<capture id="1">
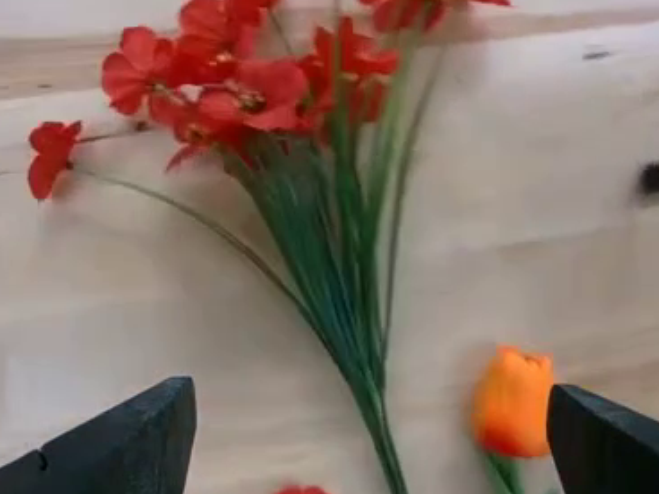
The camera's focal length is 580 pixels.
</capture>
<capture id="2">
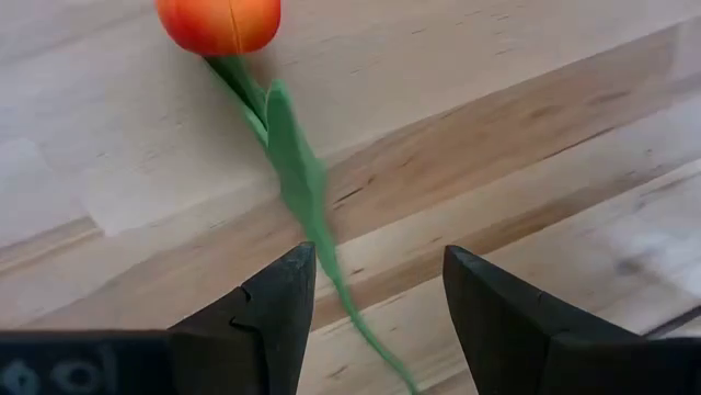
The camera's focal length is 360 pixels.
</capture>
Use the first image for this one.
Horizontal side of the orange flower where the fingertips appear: left
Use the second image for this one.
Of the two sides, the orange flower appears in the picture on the left.
